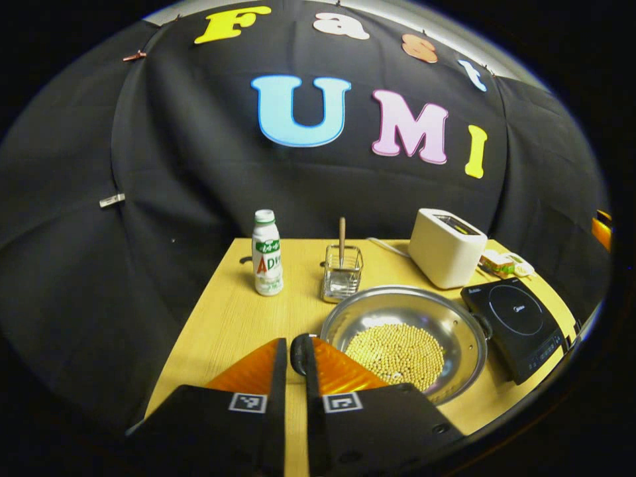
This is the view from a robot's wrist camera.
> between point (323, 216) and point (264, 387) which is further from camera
point (323, 216)
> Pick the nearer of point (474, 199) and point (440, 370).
point (440, 370)
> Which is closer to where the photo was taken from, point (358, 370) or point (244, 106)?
point (358, 370)
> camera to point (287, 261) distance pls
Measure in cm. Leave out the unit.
57
